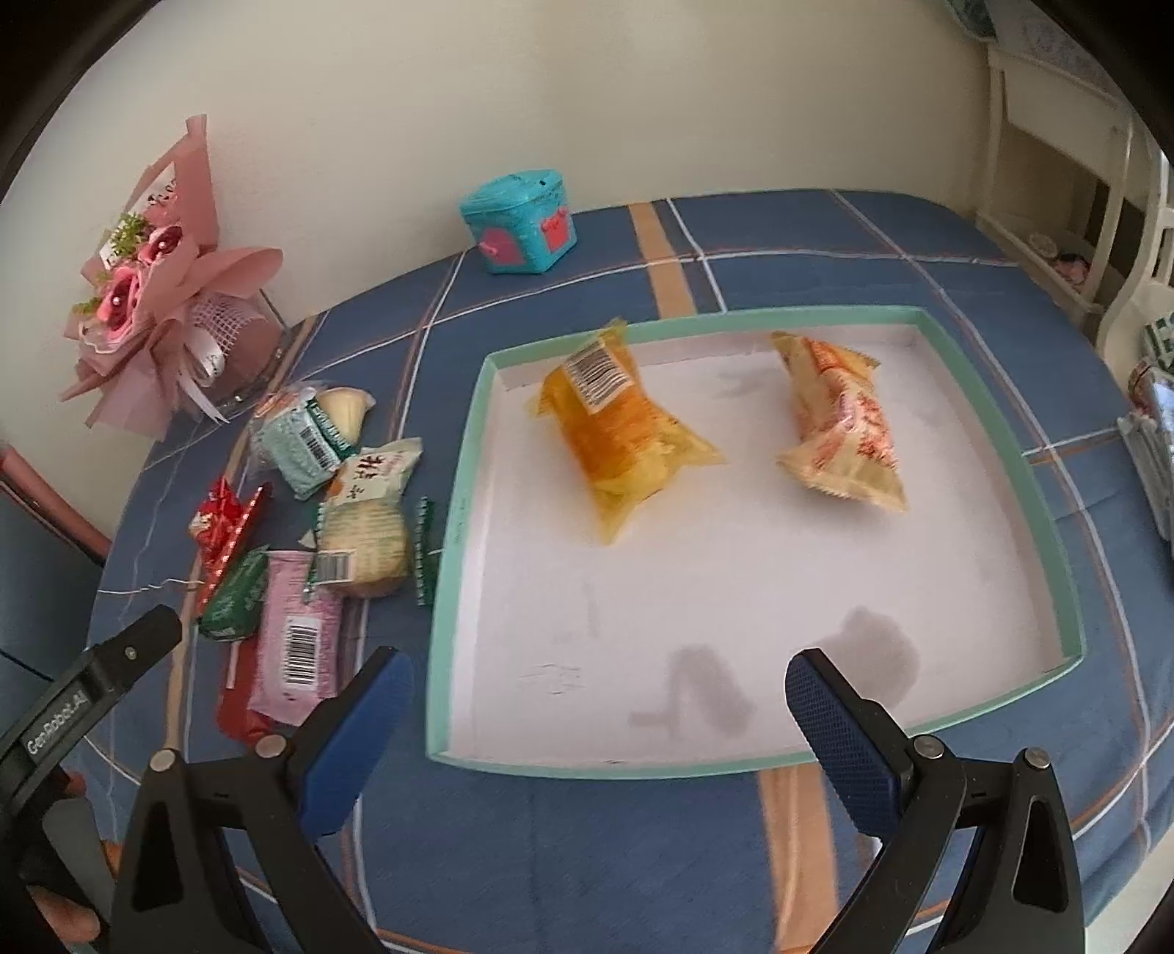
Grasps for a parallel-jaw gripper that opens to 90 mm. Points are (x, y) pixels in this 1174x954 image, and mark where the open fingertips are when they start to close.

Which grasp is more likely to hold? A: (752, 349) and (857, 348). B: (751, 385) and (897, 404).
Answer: B

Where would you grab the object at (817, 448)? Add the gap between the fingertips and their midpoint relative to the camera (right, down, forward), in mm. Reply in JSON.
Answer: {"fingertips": [[776, 423], [894, 417]], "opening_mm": 69, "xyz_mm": [125, -49, 204]}

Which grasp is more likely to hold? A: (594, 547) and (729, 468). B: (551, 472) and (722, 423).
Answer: B

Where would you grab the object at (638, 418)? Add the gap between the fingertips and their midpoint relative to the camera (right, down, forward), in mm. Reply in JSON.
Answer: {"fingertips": [[547, 456], [666, 391]], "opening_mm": 71, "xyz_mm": [7, -48, 228]}

